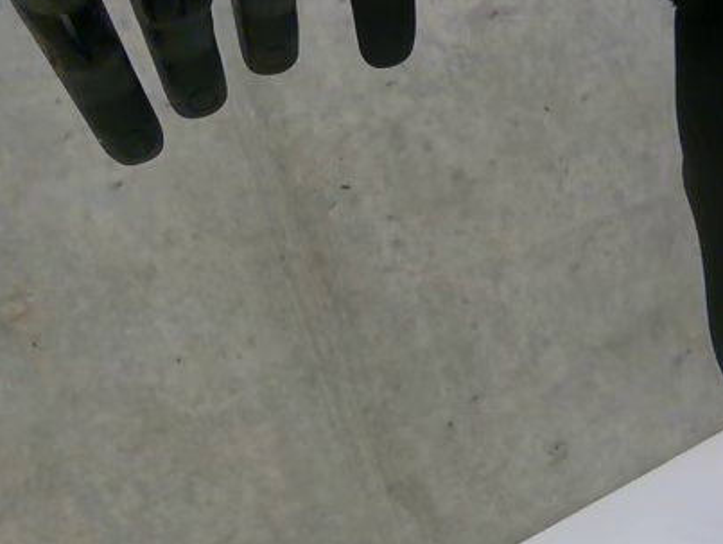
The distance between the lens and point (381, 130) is 75.1 centimeters.
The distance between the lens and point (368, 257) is 73.3 centimeters.
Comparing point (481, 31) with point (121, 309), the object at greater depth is point (481, 31).
